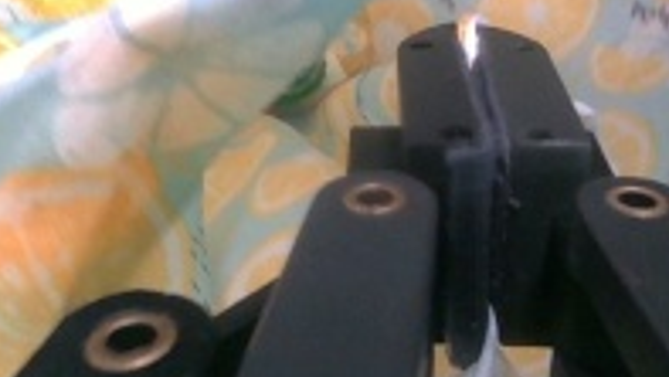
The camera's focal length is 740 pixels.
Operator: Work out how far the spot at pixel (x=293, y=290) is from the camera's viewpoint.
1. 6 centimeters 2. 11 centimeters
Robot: 1.
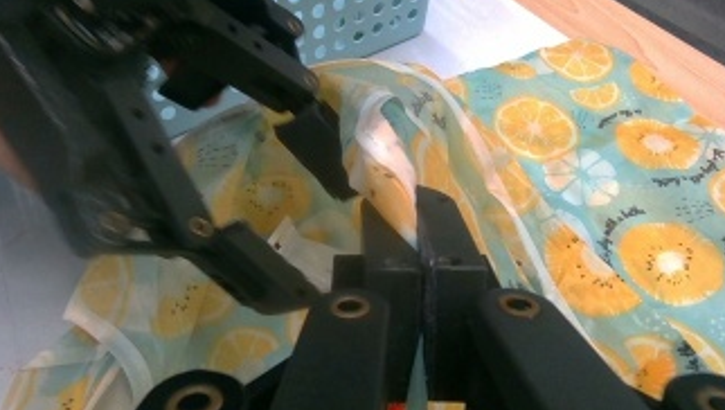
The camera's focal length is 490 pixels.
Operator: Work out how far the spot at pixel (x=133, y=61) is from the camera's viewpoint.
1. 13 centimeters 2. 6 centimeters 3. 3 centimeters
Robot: 1.
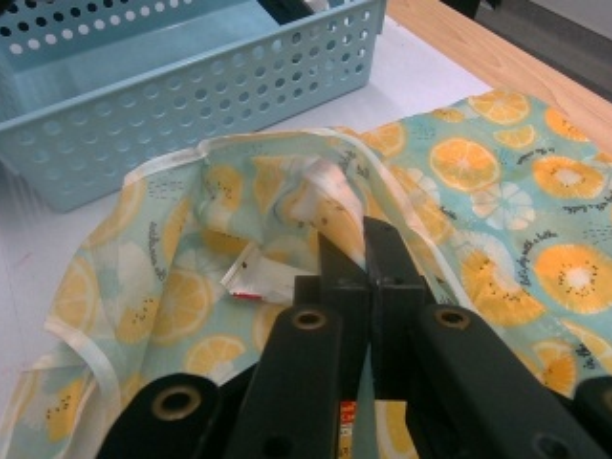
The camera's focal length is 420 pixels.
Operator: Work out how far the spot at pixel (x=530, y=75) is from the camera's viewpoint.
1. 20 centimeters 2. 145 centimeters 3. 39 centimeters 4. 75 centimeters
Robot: 3.
